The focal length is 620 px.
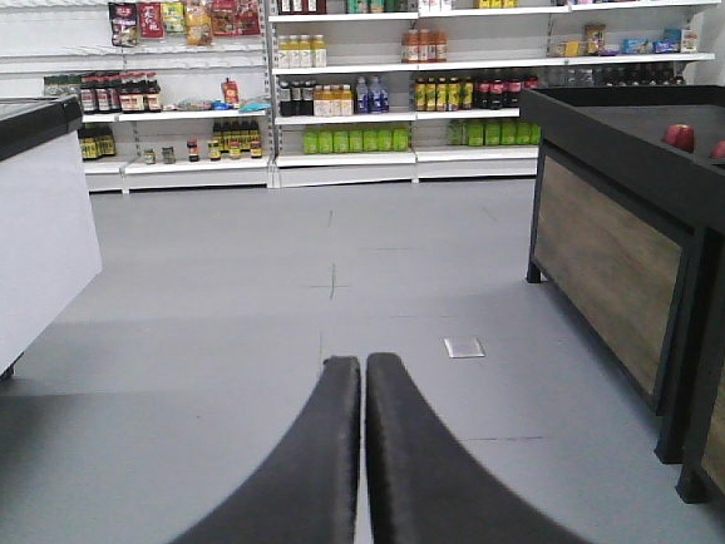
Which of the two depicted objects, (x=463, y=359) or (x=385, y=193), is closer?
(x=463, y=359)

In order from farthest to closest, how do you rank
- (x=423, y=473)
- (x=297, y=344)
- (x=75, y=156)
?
(x=297, y=344) > (x=75, y=156) > (x=423, y=473)

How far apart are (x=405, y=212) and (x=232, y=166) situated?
1.237 meters

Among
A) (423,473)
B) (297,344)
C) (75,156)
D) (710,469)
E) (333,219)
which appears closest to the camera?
(423,473)

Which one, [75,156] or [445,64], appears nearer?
[75,156]

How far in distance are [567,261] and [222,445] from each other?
125.4 cm

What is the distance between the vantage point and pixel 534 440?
162.3 centimetres

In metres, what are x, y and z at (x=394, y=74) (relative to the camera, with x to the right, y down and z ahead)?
(0.212, -1.327, 4.119)

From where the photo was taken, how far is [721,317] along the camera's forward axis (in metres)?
1.217

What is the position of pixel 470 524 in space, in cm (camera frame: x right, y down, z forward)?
(1.1, 2.7, 6.7)

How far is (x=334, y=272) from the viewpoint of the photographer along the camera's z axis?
2.679 meters

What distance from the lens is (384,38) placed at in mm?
4039

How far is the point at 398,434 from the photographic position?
0.088m

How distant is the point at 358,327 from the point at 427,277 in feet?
1.684

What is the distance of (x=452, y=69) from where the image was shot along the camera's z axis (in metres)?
4.046

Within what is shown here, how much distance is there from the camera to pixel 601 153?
159.3cm

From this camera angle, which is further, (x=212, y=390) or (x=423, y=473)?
(x=212, y=390)

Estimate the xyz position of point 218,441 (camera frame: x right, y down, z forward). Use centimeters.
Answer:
(-37.6, 44.4, 164.6)

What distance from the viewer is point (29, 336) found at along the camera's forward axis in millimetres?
1469

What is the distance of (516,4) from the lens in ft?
12.964

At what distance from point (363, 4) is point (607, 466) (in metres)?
3.090

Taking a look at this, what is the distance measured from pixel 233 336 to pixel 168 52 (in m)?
2.606

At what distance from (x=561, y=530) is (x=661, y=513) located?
1.548m
